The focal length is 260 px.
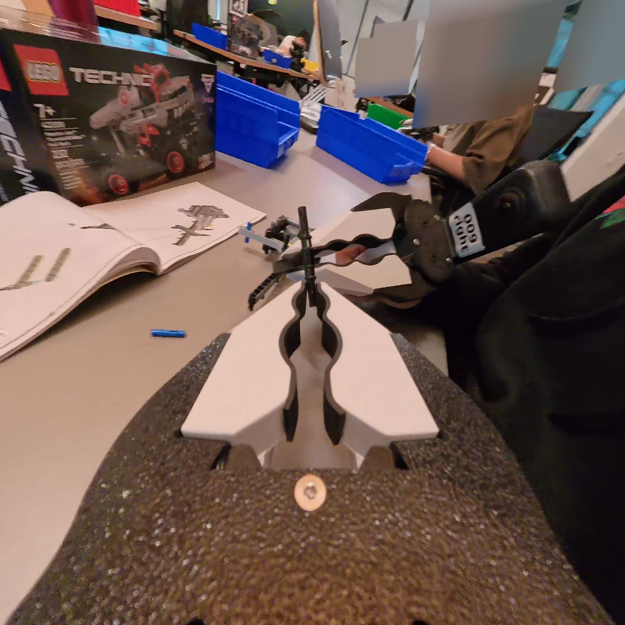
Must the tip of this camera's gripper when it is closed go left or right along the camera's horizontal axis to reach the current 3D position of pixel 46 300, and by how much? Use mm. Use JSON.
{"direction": "left", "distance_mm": 194}

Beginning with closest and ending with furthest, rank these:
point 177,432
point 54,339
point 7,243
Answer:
point 177,432 < point 54,339 < point 7,243

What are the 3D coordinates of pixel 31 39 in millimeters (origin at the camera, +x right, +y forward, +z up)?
(-216, 202, 210)

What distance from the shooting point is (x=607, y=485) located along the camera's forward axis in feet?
0.485

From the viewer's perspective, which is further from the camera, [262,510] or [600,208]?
[600,208]

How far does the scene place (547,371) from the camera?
205mm

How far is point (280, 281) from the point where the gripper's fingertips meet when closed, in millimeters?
156

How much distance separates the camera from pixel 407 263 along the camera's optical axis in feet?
0.716

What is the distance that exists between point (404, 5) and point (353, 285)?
7430 mm

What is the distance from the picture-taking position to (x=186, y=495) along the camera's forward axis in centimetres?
4.9

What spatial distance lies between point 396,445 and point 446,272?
0.669 feet

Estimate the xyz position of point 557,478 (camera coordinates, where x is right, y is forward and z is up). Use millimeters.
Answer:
(155, 166, -105)

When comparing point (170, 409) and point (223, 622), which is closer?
point (223, 622)

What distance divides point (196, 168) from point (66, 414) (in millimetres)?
405

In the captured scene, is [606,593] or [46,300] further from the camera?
[46,300]

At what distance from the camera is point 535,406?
19.7 cm

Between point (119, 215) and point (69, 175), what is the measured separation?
0.164ft

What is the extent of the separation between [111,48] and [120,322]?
26.7 cm

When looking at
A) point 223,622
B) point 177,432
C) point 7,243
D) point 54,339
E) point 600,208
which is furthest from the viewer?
point 600,208

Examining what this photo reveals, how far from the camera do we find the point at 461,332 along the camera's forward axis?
320 millimetres

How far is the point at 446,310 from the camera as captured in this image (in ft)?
1.027

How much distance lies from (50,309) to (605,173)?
4346mm

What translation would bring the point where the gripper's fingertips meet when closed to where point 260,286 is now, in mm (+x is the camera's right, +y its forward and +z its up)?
(-48, 90, 9)

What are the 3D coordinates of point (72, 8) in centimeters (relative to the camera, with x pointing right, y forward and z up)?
(-33.2, 36.3, 42.1)

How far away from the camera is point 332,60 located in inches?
40.90

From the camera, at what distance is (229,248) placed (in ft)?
1.047

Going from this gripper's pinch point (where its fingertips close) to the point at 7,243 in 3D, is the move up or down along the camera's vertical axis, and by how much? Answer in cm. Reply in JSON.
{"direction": "up", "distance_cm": 4.0}
